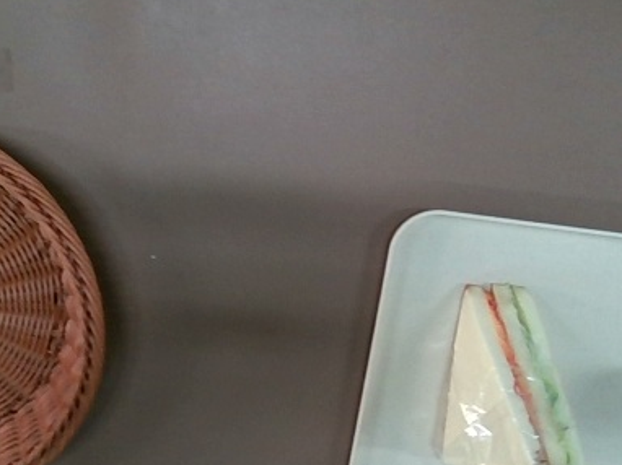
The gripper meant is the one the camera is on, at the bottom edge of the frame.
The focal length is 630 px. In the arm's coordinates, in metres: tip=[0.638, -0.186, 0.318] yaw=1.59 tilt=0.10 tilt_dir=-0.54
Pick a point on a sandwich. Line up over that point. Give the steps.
Sandwich: pixel (508, 392)
Where the gripper would land: (227, 216)
Gap right in the image ≈ 0.187 m
Gap up in the image ≈ -0.103 m
Image right, in the arm's axes = (cos(yaw), sin(yaw)) = (cos(1.59), sin(1.59)) = (-0.019, 1.000)
Image up, in the arm's axes = (-sin(yaw), cos(yaw)) = (-1.000, -0.019)
Move = gap right × image right + gap up × image up = 0.187 × (-0.019, 1.000) + (-0.103) × (-1.000, -0.019) = (0.099, 0.189) m
Target = tip + move = (0.638, -0.186) + (0.099, 0.189) = (0.737, 0.003) m
Distance to move = √(0.099² + 0.189²) = 0.213 m
Already lined up (within 0.02 m)? 0.213 ≥ 0.02, so no
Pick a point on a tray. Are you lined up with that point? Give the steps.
Tray: pixel (416, 340)
Where the gripper would land: (227, 216)
Gap right in the image ≈ 0.143 m
Gap up in the image ≈ -0.095 m
Image right, in the arm's axes = (cos(yaw), sin(yaw)) = (cos(1.59), sin(1.59)) = (-0.019, 1.000)
Image up, in the arm's axes = (-sin(yaw), cos(yaw)) = (-1.000, -0.019)
Move = gap right × image right + gap up × image up = 0.143 × (-0.019, 1.000) + (-0.095) × (-1.000, -0.019) = (0.092, 0.145) m
Target = tip + move = (0.638, -0.186) + (0.092, 0.145) = (0.730, -0.041) m
Distance to move = √(0.092² + 0.145²) = 0.172 m
Lined up (within 0.02 m)? 0.172 ≥ 0.02, so no
